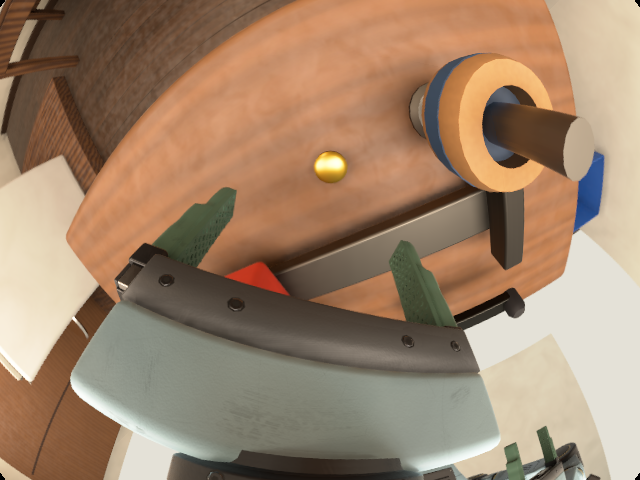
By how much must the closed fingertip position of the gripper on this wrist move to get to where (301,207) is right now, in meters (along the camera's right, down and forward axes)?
(-0.020, -0.030, 0.124)

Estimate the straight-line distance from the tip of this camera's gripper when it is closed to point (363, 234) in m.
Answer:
0.123

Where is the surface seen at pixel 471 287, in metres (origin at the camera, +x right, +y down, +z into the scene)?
(0.255, 0.080, 0.340)

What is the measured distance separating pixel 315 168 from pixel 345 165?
0.032m

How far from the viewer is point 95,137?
2.962 feet

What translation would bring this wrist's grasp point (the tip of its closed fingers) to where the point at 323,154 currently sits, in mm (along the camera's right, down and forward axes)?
(5, -81, 85)

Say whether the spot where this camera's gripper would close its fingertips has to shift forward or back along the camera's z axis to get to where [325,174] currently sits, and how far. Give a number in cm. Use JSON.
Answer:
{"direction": "forward", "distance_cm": 9.4}

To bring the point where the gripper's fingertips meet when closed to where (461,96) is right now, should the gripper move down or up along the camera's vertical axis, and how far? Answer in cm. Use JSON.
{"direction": "up", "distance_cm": 7.2}

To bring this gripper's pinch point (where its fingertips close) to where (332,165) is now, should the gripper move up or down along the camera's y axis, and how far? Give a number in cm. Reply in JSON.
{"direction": "up", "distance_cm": 7.0}

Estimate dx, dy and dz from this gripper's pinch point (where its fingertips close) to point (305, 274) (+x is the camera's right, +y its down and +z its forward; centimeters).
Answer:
(-1.6, 5.0, 13.5)

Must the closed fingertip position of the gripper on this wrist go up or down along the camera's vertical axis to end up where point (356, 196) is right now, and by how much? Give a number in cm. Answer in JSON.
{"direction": "up", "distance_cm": 4.2}

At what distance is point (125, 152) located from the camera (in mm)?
235

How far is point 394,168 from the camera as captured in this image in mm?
247

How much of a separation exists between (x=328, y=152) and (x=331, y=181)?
3.2 cm

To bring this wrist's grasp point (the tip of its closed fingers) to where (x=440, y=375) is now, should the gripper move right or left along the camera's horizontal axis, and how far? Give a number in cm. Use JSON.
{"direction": "right", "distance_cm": 3.6}

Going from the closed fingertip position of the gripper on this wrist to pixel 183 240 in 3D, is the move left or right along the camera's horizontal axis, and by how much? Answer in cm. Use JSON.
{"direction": "left", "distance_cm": 5.5}

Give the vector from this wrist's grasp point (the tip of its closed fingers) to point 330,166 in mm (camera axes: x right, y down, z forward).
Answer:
(12, -69, 89)

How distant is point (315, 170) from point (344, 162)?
1.26 inches

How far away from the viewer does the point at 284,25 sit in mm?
168

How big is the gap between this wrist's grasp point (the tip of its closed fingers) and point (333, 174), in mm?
113
